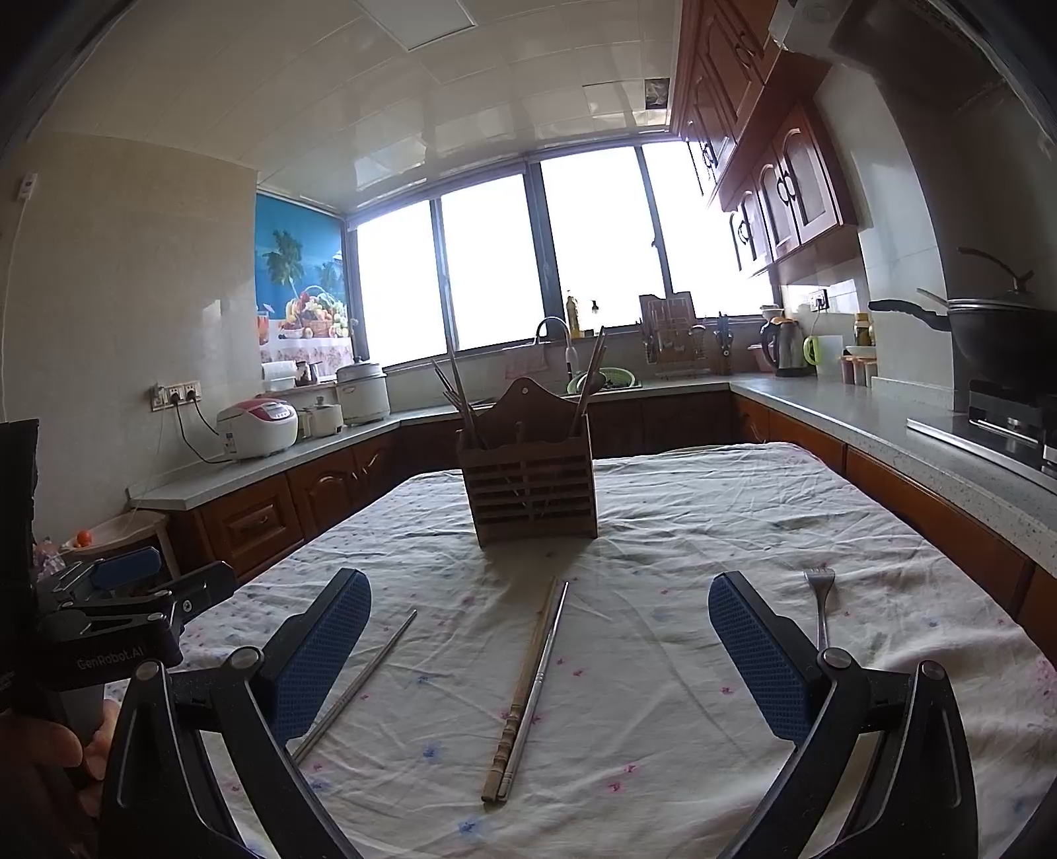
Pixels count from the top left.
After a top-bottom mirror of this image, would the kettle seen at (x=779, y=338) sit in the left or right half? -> right
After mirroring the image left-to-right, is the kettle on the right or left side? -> left
